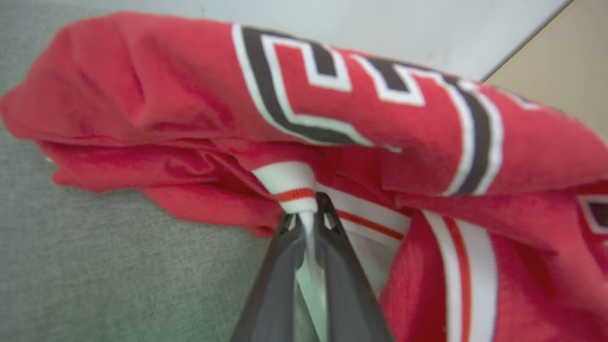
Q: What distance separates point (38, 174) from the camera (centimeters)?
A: 10.1cm
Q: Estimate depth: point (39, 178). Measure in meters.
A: 0.100m
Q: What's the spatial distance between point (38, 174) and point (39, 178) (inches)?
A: 0.1in
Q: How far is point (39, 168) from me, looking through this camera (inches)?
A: 3.9in
